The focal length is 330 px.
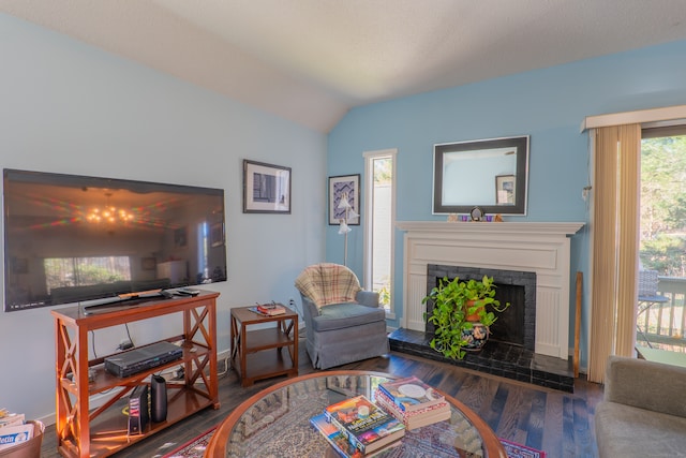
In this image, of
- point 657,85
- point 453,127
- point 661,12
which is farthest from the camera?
point 453,127

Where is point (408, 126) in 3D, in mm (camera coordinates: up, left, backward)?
(1126, -722, -3645)

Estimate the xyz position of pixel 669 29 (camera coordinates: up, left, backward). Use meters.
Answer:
(1.39, -2.28, -2.33)

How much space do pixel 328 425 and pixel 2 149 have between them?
87.7 inches

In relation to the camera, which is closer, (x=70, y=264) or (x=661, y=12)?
(x=70, y=264)

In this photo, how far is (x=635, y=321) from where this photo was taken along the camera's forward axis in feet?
8.29

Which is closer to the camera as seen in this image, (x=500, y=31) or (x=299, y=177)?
(x=500, y=31)

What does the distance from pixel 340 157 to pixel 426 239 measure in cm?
152

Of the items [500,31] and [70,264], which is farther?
[500,31]

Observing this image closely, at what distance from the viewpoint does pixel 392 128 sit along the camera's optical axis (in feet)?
12.3

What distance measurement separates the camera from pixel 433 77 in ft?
10.3

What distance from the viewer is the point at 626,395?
156 centimetres

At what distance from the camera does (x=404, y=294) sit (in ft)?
11.6

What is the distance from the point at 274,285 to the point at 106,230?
1.84 m

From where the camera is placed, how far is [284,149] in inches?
142

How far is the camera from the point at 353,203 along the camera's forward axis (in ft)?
13.1

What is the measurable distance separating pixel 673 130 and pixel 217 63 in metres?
3.57

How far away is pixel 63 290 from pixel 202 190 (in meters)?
0.99

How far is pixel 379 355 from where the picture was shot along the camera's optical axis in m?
3.11

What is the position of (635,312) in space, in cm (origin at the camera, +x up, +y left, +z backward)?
(-63, -221, -252)

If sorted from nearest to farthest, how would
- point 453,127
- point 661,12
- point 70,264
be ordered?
point 70,264 < point 661,12 < point 453,127

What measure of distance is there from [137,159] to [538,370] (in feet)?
11.1

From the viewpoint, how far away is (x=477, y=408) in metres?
2.25
